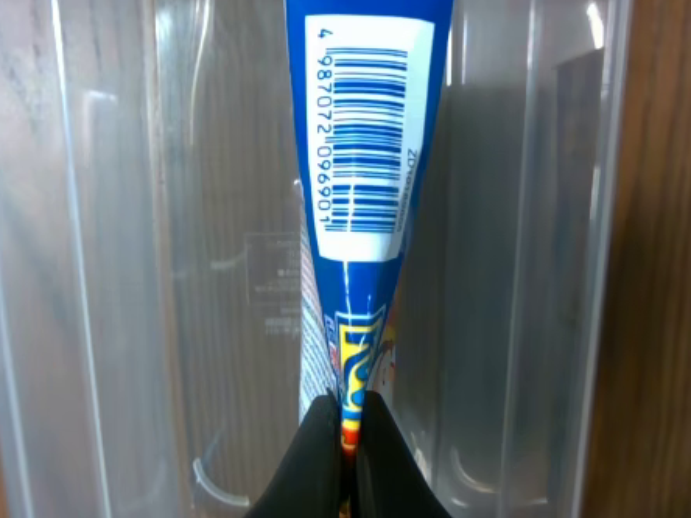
**Please tell me the depth of pixel 526,458 as seen from the camera. (Unit: m) No need to be exact.**
0.24 m

**Would pixel 561,157 be farther from the viewpoint than pixel 357,357? Reply YES or NO.**
YES

**Give me the depth of pixel 501,165. (Unit: m) No need to be exact.**
0.21 m

**I need the actual distance from pixel 526,458 to pixel 561,157, not the on-screen one. (Unit: m) No need to be exact.**
0.14 m

**When you look at this photo, can you tell me which of the two, pixel 573,428 or pixel 240,0, is positioned farther away from the camera that took it?**
pixel 573,428

**What depth would a depth sensor at the camera report for pixel 422,456? (Unit: m) No need to be exact.**
0.23 m

